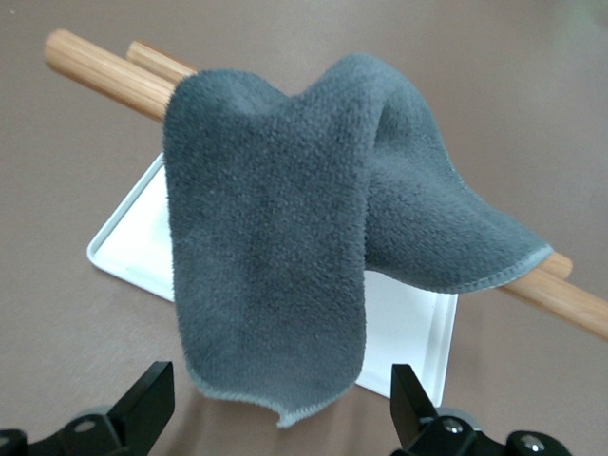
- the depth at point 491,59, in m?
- The z-distance from the camera to point 491,59 is 0.448 metres.
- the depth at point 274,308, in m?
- The z-distance from the camera to point 274,308 is 0.135 metres.
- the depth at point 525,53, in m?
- The z-distance from the camera to point 525,53 is 0.480 metres.
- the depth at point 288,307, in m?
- The z-distance from the camera to point 288,307 is 0.134 metres.
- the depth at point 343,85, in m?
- The z-distance from the camera to point 343,85 is 0.111 metres.
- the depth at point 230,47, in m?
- The z-distance from the camera to point 230,47 is 0.332 metres.
